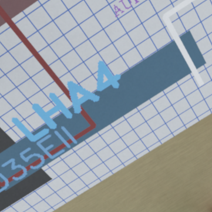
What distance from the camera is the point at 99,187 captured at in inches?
59.38

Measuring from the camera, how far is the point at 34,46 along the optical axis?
0.693ft

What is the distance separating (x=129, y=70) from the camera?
9.04 inches

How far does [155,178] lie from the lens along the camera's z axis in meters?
1.544

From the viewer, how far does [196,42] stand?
0.751 feet

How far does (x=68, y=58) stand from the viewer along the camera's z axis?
218 mm

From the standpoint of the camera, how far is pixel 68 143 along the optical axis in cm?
24.7

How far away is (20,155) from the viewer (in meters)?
0.245
